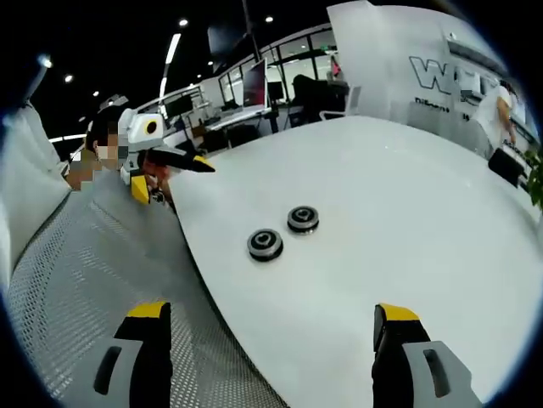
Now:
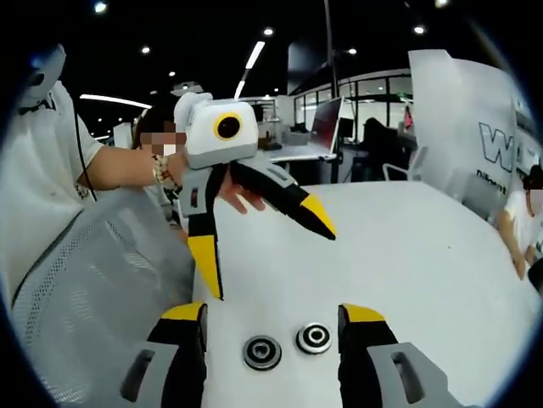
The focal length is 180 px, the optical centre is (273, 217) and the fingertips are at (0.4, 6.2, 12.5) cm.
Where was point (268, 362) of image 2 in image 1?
[273, 246]
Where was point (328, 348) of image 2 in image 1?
[317, 224]
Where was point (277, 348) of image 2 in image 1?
[276, 233]
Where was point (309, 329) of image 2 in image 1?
[295, 212]
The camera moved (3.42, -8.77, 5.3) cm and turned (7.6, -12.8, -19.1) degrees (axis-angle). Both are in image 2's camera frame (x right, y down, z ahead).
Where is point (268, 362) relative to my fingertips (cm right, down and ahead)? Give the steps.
Match in image 1: (273, 246)
Lens distortion: too large to triangulate
Depth ≈ 14.3 cm
Right of the camera ≈ -0.5 cm
Down from the camera ≈ 15.2 cm
From the fingertips = (right, down, depth) - fingertips = (-0.5, 15.2, 14.3) - (0.4, 6.2, 12.5) = (-0.9, 9.0, 1.8) cm
Between the fingers? no
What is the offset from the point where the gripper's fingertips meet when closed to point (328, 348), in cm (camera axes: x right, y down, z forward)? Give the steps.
Match in image 1: (317, 224)
Lens distortion: too large to triangulate
Depth ≈ 16.1 cm
Right of the camera ≈ 6.4 cm
Down from the camera ≈ 15.3 cm
From the fingertips = (right, down, depth) - fingertips = (6.4, 15.3, 16.1) - (0.4, 6.2, 12.5) = (6.0, 9.1, 3.6) cm
Between the fingers? no
